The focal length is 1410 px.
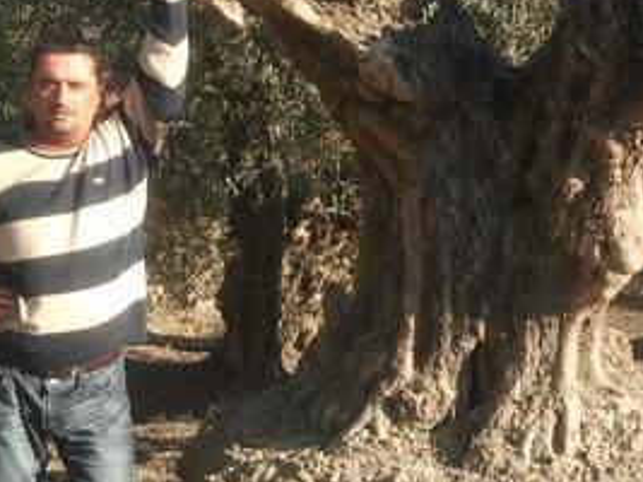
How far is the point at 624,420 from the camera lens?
5094 mm

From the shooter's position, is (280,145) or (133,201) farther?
(280,145)

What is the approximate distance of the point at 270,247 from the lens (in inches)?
344

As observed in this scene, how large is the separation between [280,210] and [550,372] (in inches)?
144

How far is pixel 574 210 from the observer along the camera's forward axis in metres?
4.92

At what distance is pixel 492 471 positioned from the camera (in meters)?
4.88

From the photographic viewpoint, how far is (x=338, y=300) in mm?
6370

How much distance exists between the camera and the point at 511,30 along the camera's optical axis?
683cm

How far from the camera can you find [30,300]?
14.8 ft

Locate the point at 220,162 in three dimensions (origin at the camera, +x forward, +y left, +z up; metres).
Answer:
(7.50, 0.53, 0.41)

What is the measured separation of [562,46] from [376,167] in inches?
42.0

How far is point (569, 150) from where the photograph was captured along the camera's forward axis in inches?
194

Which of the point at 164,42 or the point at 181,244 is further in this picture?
the point at 181,244

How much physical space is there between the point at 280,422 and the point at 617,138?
5.59 feet

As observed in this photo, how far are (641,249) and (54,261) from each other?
6.50 feet

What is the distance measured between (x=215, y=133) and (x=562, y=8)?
9.76ft

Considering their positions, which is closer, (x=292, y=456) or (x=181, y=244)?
(x=292, y=456)

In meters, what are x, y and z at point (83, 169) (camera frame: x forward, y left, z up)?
(4.56, 0.76, 0.23)

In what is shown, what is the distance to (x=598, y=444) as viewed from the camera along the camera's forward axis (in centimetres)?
498

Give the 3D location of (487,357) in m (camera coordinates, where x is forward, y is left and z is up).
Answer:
(5.19, -0.61, -0.43)

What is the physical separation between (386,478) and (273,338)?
13.6 feet
